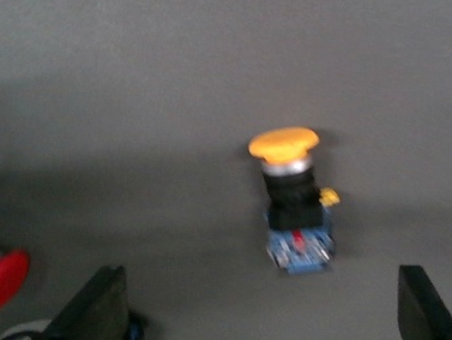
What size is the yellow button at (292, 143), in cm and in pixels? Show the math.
Real size ≈ 3.8 cm
Opposite edges: (252, 153), (317, 137)
Size in pixels = √((317 − 252)² + (153 − 137)²) = 67 px
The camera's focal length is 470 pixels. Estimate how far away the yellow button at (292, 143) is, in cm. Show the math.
Distance from the camera = focal length × real size ÷ size in pixels = 470 × 3.8 ÷ 67 = 26.7 cm
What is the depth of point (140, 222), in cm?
29.8
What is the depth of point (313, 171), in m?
0.283
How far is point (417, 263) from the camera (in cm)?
28.7
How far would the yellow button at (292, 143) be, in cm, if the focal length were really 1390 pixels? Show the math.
Distance from the camera = focal length × real size ÷ size in pixels = 1390 × 3.8 ÷ 67 = 78.8 cm
